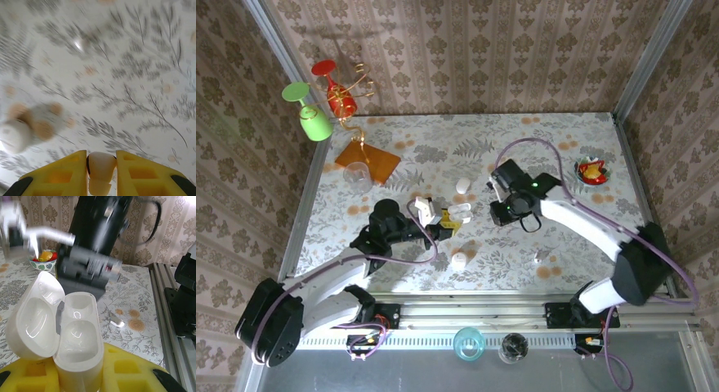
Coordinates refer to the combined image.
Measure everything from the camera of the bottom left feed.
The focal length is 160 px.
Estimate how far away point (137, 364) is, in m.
0.066
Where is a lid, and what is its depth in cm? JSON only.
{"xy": [35, 318], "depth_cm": 6.8}
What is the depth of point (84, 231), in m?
0.167
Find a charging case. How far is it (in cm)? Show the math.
Pixel: (77, 343)
Edges: (13, 310), (103, 355)
Apparent size = sqrt((103 - 13)^2 + (355 - 310)^2) = 101 px
Real size: about 3.9 cm
Depth = focal length * real size / apparent size = 160 * 3.9 / 101 = 6.2 cm
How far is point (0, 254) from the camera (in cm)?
69.9
